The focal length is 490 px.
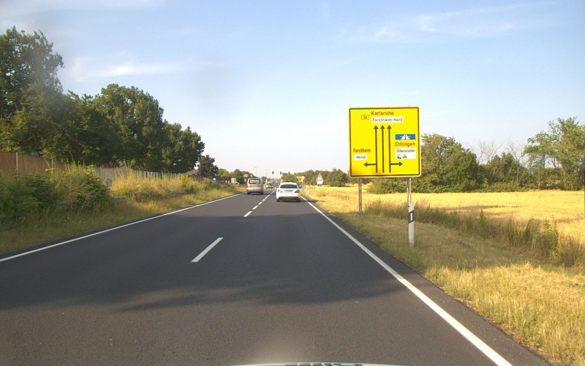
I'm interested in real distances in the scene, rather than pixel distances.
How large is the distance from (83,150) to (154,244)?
181 feet

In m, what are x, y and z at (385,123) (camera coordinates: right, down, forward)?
(4.30, -2.59, 23.88)

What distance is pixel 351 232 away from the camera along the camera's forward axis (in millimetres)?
14925

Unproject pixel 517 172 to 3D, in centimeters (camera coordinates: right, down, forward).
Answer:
(3052, -95, 6830)

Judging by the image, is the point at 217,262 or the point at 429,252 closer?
the point at 217,262

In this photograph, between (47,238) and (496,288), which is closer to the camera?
(496,288)

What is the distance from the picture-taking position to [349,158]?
78.5 feet

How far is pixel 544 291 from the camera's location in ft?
22.8

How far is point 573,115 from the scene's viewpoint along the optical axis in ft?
239

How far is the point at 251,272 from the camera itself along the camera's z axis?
27.1 ft

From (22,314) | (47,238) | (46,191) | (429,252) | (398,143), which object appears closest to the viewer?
(22,314)

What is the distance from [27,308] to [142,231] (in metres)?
9.03

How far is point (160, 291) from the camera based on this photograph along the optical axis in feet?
22.1

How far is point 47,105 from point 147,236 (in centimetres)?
3938

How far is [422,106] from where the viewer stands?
937 inches

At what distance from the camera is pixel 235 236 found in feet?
44.4

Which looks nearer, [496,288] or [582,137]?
[496,288]

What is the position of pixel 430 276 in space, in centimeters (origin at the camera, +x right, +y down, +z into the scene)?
(221, 152, 816)

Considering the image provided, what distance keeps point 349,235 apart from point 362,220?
5.47m

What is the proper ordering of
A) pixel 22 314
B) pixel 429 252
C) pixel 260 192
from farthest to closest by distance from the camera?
pixel 260 192
pixel 429 252
pixel 22 314

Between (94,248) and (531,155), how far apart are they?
7067cm

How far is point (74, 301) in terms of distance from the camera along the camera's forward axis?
6231mm

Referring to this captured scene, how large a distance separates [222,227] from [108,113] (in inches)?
2789
